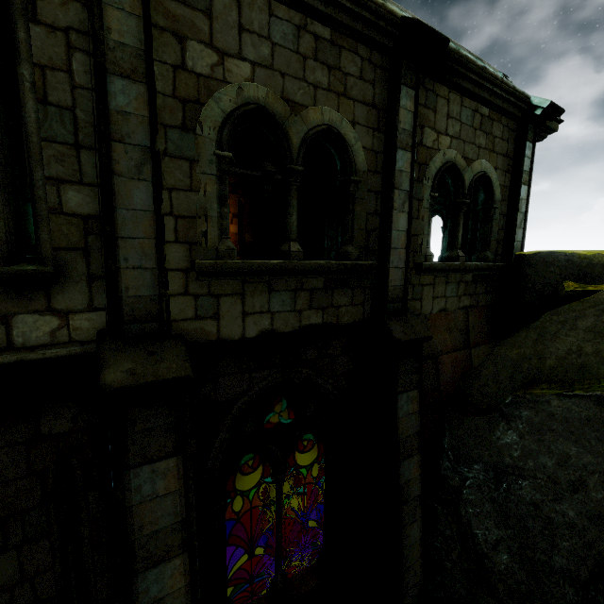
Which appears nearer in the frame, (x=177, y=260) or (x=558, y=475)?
(x=177, y=260)

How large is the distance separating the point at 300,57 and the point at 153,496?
17.4 feet

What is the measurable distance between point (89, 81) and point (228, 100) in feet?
4.29

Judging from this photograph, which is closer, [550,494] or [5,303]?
[5,303]

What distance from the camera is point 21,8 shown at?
2533mm

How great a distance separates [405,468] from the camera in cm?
490

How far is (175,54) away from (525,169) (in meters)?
7.11

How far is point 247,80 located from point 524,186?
639 cm

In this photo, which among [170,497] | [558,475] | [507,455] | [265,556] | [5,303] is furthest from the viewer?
[265,556]

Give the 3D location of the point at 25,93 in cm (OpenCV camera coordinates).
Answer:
(-240, -180, 262)

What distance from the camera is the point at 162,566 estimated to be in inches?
126

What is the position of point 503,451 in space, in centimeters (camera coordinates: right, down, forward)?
(314, 233, 471)

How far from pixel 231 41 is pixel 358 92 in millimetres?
1829

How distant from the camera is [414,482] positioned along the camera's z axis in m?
5.04

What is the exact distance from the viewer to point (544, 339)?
5086 mm

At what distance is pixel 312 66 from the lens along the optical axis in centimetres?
385

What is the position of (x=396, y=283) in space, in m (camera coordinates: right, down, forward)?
(1.56, -0.30, 4.97)

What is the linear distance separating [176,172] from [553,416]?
5807mm

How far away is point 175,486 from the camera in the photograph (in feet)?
10.6

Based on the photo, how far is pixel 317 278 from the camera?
14.2 feet

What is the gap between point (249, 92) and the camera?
3.47 metres

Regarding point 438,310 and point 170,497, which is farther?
point 438,310

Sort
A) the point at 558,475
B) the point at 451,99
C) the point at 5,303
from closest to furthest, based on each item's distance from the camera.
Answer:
the point at 5,303
the point at 558,475
the point at 451,99
